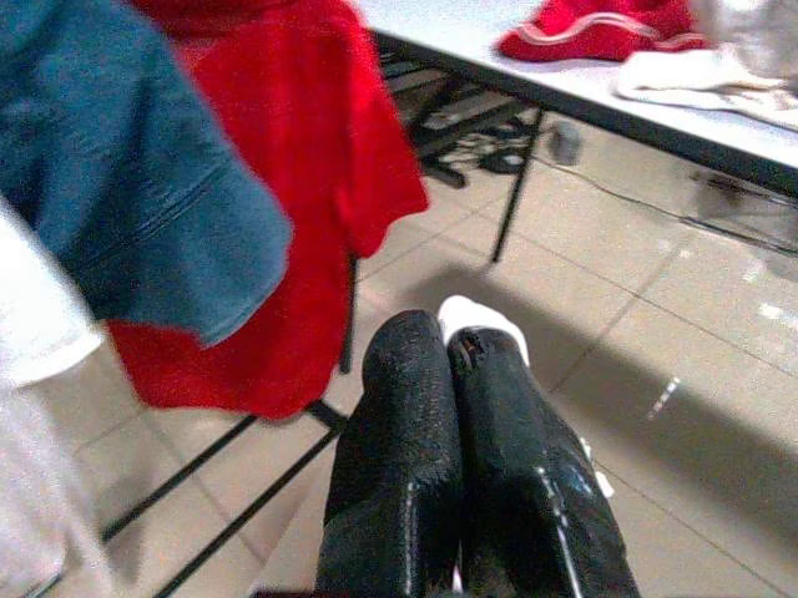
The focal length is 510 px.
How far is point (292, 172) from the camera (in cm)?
54.9
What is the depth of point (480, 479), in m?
0.061
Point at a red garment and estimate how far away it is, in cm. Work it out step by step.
Location: (607, 30)
Edge pixels: (513, 30), (692, 30)
Size in pixels = 692 - 513 = 179 px
True size ≈ 17.7 cm
Depth = focal length · true size / size in pixels = 510 · 17.7 / 179 = 50.4 cm
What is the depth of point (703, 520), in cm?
88.2
